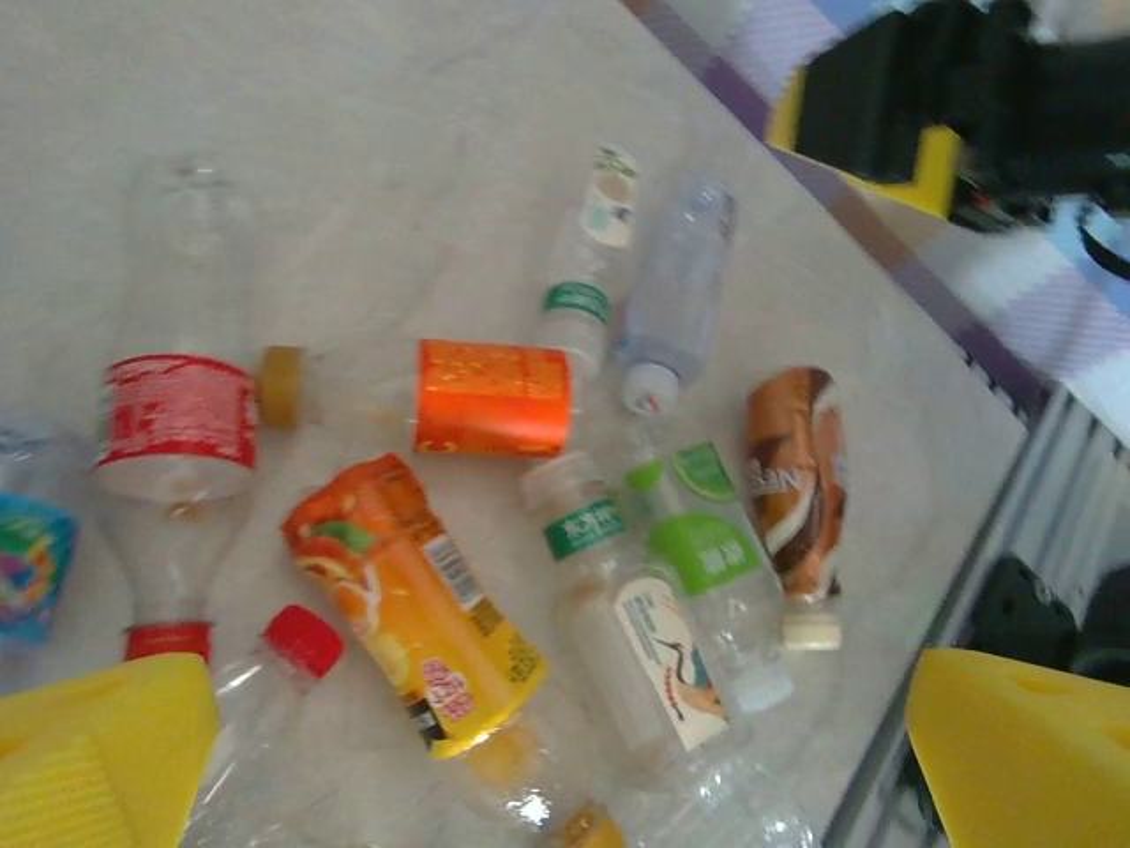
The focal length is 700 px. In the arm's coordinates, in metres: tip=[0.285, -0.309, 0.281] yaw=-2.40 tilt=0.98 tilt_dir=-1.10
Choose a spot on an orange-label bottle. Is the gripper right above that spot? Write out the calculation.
Orange-label bottle: at (495, 398)
Going straight down, the gripper lands at: (347, 751)
Gap right in the picture ≈ 0.043 m
Gap up in the picture ≈ 0.154 m
Picture right, in the arm's axes = (cos(yaw), sin(yaw)) = (cos(-2.40), sin(-2.40)) = (-0.737, -0.675)
Picture up, in the arm's axes = (-sin(yaw), cos(yaw)) = (0.675, -0.737)
Move = gap right × picture right + gap up × picture up = 0.043 × (-0.737, -0.675) + 0.154 × (0.675, -0.737) = (0.072, -0.143) m
Target = tip + move = (0.285, -0.309) + (0.072, -0.143) = (0.357, -0.452) m
Distance to move = √(0.072² + (-0.143)²) = 0.160 m
Lined up (within 0.02 m)? 0.160 ≥ 0.02, so no
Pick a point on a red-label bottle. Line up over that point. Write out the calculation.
Red-label bottle: at (177, 416)
Going straight down, the gripper lands at: (347, 751)
Gap right in the picture ≈ -0.089 m
Gap up in the picture ≈ 0.120 m
Picture right, in the arm's axes = (cos(yaw), sin(yaw)) = (cos(-2.40), sin(-2.40)) = (-0.737, -0.675)
Picture up, in the arm's axes = (-sin(yaw), cos(yaw)) = (0.675, -0.737)
Move = gap right × picture right + gap up × picture up = -0.089 × (-0.737, -0.675) + 0.120 × (0.675, -0.737) = (0.147, -0.028) m
Target = tip + move = (0.285, -0.309) + (0.147, -0.028) = (0.432, -0.337) m
Distance to move = √(0.147² + (-0.028)²) = 0.150 m
Already lined up (within 0.02 m)? 0.150 ≥ 0.02, so no
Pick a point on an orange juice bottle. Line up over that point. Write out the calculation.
Orange juice bottle: at (415, 610)
Going straight down, the gripper lands at: (347, 751)
Gap right in the picture ≈ 0.015 m
Gap up in the picture ≈ 0.052 m
Picture right, in the arm's axes = (cos(yaw), sin(yaw)) = (cos(-2.40), sin(-2.40)) = (-0.737, -0.675)
Picture up, in the arm's axes = (-sin(yaw), cos(yaw)) = (0.675, -0.737)
Move = gap right × picture right + gap up × picture up = 0.015 × (-0.737, -0.675) + 0.052 × (0.675, -0.737) = (0.024, -0.048) m
Target = tip + move = (0.285, -0.309) + (0.024, -0.048) = (0.309, -0.357) m
Distance to move = √(0.024² + (-0.048)²) = 0.054 m
Already lined up (within 0.02 m)? 0.054 ≥ 0.02, so no
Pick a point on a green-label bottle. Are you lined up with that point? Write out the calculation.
Green-label bottle: at (715, 548)
Going straight down, the gripper lands at: (347, 751)
Gap right in the picture ≈ 0.164 m
Gap up in the picture ≈ 0.094 m
Picture right, in the arm's axes = (cos(yaw), sin(yaw)) = (cos(-2.40), sin(-2.40)) = (-0.737, -0.675)
Picture up, in the arm's axes = (-sin(yaw), cos(yaw)) = (0.675, -0.737)
Move = gap right × picture right + gap up × picture up = 0.164 × (-0.737, -0.675) + 0.094 × (0.675, -0.737) = (-0.057, -0.180) m
Target = tip + move = (0.285, -0.309) + (-0.057, -0.180) = (0.228, -0.489) m
Distance to move = √((-0.057)² + (-0.180)²) = 0.189 m
Lined up (within 0.02 m)? 0.189 ≥ 0.02, so no
